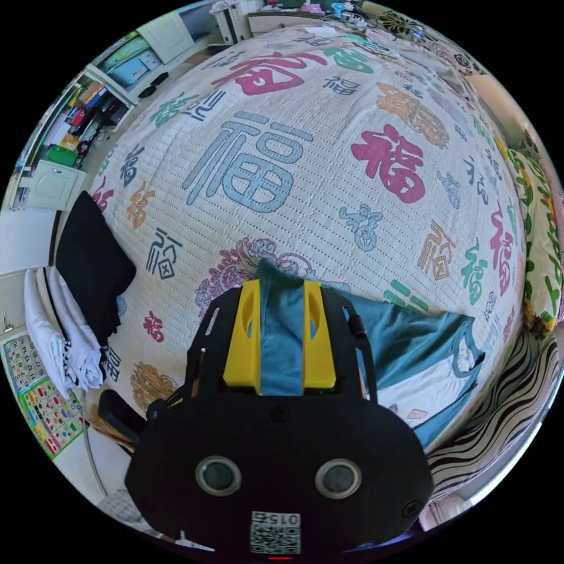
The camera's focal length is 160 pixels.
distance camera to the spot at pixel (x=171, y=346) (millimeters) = 192
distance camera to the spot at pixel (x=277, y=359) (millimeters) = 184
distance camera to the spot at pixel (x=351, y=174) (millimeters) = 155
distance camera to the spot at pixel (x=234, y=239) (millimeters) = 168
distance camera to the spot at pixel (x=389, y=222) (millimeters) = 160
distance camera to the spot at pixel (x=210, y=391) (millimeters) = 53
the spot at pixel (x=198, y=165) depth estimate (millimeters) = 155
